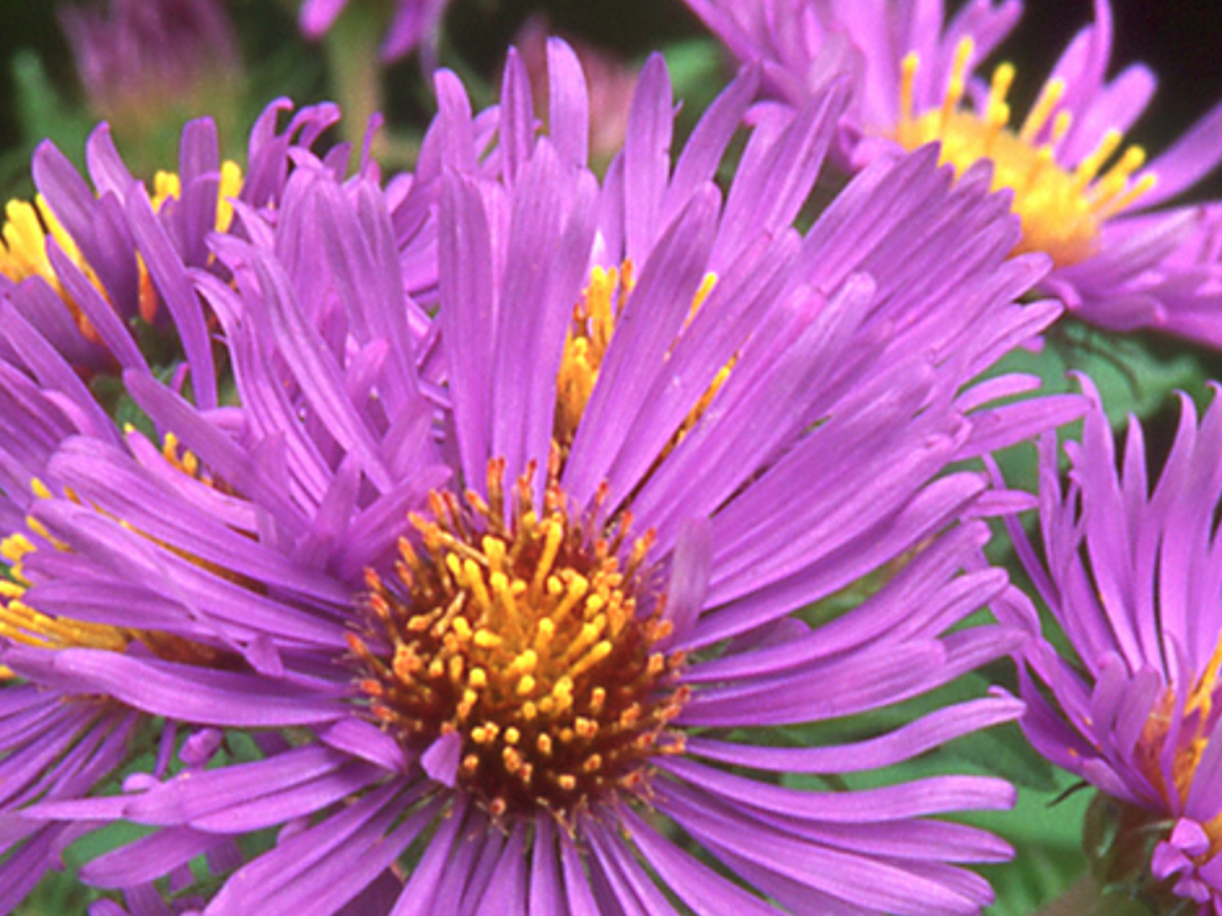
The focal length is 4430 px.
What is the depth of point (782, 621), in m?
0.167
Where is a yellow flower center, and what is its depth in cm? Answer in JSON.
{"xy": [520, 650], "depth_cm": 16.2}
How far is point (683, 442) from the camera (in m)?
0.164
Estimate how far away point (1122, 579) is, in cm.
16.7
